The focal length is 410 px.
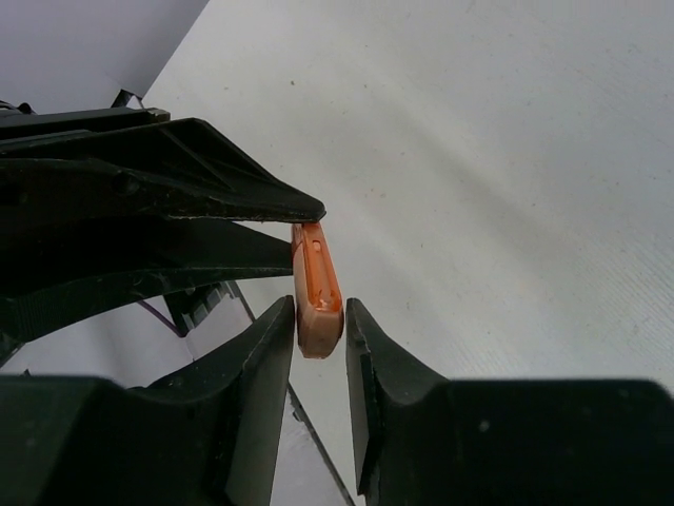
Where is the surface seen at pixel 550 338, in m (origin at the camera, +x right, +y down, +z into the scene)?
(0.164, 0.061, 0.316)

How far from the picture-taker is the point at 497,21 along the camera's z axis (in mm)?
372

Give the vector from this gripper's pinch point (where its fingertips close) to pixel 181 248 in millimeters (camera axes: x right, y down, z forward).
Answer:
(-64, -21, 36)

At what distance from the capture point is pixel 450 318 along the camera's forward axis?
1.178 ft

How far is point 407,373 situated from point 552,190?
12.01 inches

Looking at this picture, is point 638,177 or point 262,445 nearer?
point 262,445

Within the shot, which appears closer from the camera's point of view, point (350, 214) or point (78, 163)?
point (78, 163)

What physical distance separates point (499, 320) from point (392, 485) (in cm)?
30.3

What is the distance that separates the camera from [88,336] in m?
0.670

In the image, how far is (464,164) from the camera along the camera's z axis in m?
0.370

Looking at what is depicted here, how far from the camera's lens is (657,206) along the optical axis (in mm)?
291

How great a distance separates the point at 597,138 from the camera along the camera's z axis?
31.6 centimetres

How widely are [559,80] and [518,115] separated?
0.040 meters

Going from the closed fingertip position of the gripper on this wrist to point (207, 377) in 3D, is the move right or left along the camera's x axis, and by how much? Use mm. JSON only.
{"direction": "left", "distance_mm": 18}

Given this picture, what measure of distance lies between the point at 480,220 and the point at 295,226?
220mm

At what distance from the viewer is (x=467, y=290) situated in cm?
35.4

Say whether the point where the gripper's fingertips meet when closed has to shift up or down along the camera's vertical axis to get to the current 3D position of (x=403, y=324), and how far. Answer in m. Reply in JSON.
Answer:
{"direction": "down", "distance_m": 0.043}

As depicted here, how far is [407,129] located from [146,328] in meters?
0.451

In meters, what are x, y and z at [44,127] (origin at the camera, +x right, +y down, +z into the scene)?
(-0.107, -0.048, 0.150)

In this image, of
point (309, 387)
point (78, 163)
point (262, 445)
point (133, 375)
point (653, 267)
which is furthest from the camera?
point (133, 375)

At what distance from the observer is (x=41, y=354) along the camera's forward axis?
2.451ft

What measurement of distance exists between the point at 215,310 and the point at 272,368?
0.432 m

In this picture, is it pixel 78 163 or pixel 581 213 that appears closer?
pixel 78 163

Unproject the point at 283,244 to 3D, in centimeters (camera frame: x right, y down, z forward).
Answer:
(-2.7, -0.8, 20.6)

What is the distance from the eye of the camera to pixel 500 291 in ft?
1.115

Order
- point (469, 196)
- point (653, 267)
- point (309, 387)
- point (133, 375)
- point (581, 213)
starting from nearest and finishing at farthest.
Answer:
point (653, 267), point (581, 213), point (469, 196), point (309, 387), point (133, 375)

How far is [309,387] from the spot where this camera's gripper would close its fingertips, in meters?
0.300
